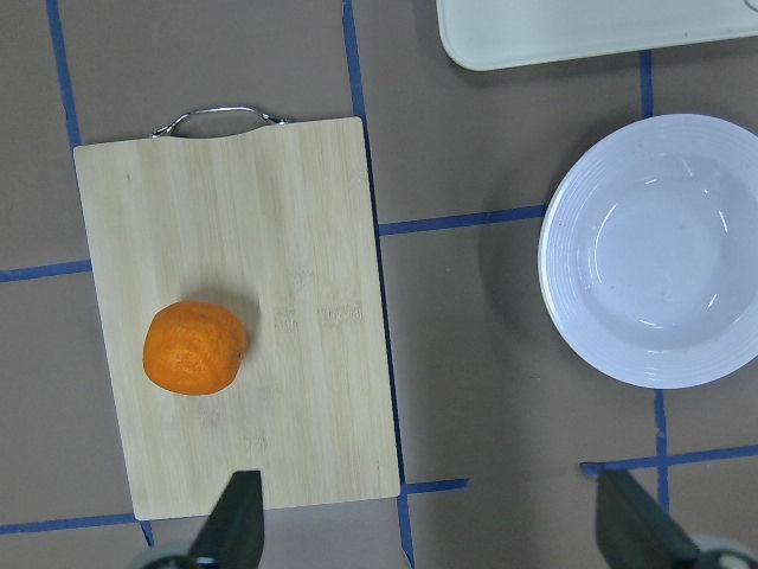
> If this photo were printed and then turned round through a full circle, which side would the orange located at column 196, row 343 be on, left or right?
Left.
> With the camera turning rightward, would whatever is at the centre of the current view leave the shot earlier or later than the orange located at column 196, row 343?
Later.
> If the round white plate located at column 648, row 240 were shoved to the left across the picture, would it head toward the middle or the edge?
The middle.
